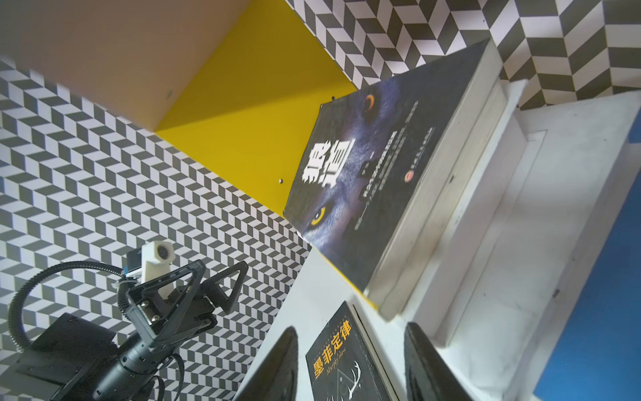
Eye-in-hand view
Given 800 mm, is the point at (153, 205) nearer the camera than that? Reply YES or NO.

YES.

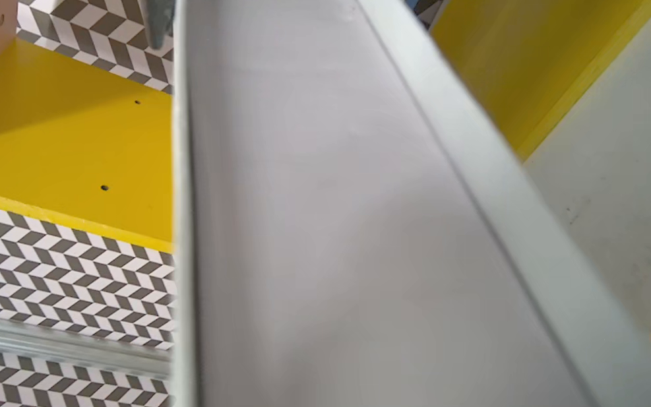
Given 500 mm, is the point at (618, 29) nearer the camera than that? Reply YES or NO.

YES.

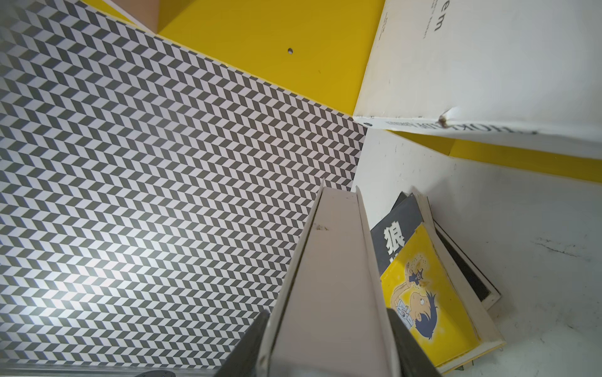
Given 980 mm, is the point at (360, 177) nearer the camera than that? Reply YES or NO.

YES.

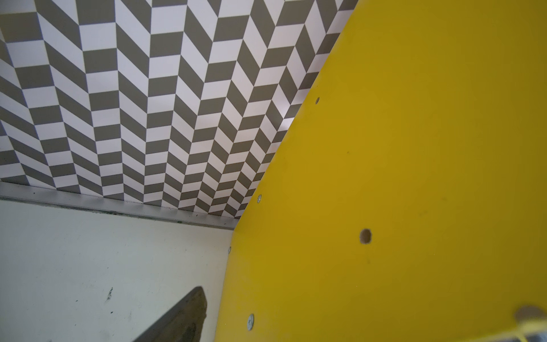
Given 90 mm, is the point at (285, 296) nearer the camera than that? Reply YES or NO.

NO.

